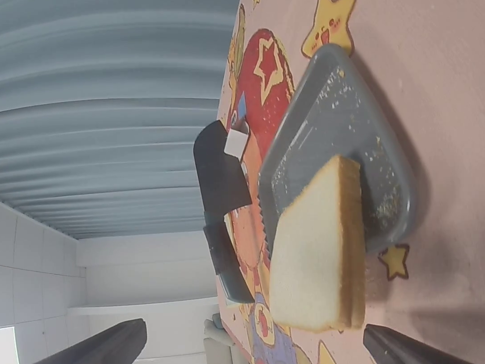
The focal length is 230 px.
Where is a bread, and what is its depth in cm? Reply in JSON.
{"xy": [317, 254], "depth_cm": 10.5}
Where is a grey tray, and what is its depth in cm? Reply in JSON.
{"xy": [332, 118], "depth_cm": 11.8}
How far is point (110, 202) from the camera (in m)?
2.142
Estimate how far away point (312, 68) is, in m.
0.116
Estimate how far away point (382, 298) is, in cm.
9.8
